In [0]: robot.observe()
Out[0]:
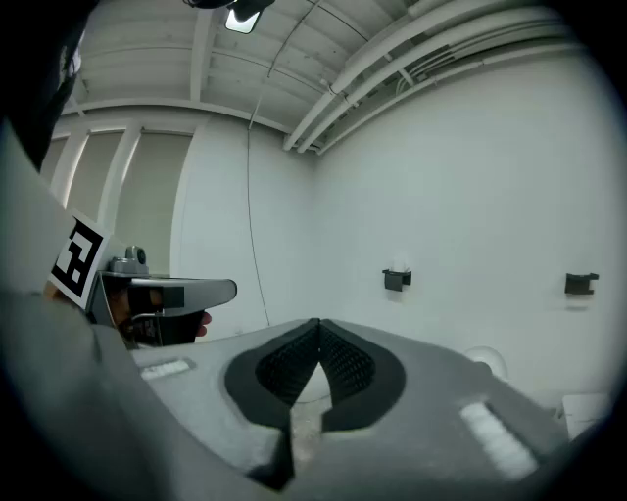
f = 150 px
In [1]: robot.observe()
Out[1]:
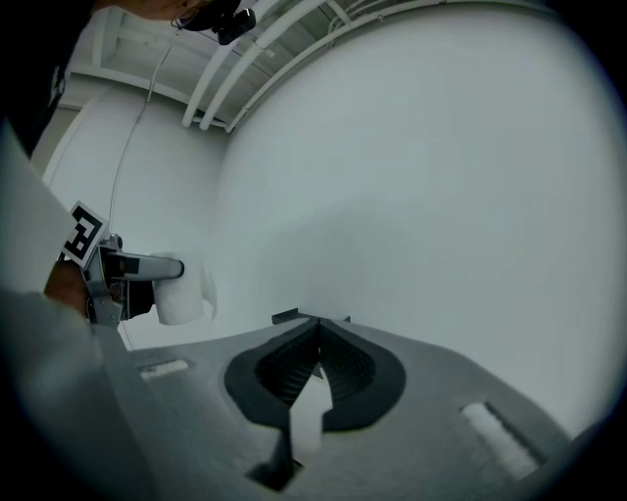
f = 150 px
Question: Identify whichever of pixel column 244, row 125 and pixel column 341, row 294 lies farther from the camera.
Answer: Pixel column 244, row 125.

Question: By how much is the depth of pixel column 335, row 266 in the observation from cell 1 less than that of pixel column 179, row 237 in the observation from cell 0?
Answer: 0.70 m.

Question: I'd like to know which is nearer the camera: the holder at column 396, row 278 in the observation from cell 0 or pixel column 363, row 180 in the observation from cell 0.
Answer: The holder at column 396, row 278 in the observation from cell 0.

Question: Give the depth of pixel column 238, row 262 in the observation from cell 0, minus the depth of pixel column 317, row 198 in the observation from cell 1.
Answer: 0.94 m.

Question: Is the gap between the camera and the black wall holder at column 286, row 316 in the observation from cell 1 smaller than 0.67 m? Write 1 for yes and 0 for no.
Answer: 1

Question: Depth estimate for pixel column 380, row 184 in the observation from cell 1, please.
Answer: Approximately 0.32 m.

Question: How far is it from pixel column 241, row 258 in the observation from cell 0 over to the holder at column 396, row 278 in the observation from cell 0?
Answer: Approximately 1.37 m.

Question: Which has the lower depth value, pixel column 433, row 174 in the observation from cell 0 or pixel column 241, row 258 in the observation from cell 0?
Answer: Pixel column 433, row 174 in the observation from cell 0.

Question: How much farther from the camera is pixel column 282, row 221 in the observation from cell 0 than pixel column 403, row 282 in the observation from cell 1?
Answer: 1.40 m.

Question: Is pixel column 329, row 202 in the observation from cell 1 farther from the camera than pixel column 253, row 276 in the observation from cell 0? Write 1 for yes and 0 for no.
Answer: 0

